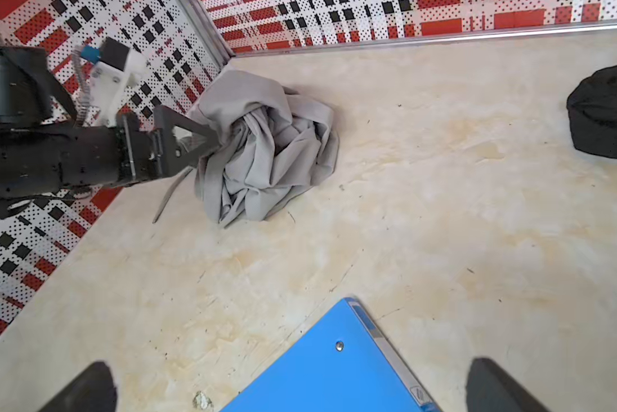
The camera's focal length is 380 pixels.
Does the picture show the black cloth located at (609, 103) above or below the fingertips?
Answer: above
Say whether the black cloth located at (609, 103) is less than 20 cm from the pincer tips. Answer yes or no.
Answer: no
